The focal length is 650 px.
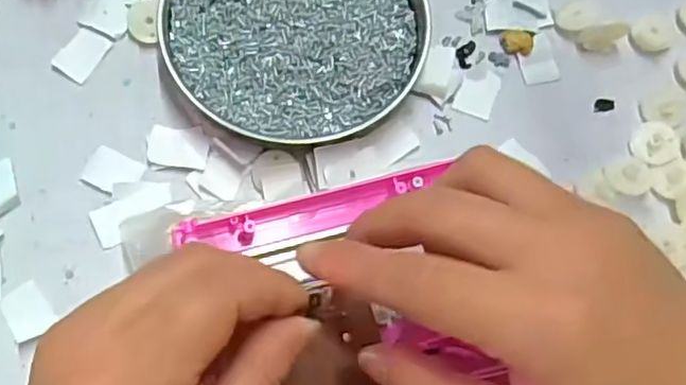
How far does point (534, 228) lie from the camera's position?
7.95 inches

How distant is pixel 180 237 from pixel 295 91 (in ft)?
0.344

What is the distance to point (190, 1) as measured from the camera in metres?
0.339

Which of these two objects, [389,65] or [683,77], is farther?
[683,77]

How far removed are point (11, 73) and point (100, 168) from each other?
7.4 cm

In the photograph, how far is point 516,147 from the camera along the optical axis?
1.157ft

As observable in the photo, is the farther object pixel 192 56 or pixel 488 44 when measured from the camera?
pixel 488 44

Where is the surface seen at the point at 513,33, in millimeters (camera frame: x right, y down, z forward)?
(93, -88, 369)

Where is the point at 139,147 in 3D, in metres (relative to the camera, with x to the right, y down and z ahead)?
(-0.105, -0.023, 0.329)

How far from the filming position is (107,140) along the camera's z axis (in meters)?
0.327

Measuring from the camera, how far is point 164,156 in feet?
1.071

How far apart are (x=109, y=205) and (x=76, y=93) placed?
0.214 feet

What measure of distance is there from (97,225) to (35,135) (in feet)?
0.197

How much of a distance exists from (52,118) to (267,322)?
18.7 centimetres

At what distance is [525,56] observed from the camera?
14.49 inches

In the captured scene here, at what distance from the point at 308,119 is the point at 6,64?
0.165 m

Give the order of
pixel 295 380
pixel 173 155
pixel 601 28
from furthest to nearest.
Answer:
1. pixel 601 28
2. pixel 173 155
3. pixel 295 380

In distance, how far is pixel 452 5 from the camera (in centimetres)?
37.7

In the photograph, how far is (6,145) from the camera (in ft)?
1.044

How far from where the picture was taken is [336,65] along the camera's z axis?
332 millimetres

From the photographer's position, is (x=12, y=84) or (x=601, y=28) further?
(x=601, y=28)

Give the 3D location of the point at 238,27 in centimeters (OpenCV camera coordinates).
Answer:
(-5.6, -8.7, 33.9)

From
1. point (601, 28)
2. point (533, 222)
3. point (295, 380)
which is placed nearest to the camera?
point (533, 222)
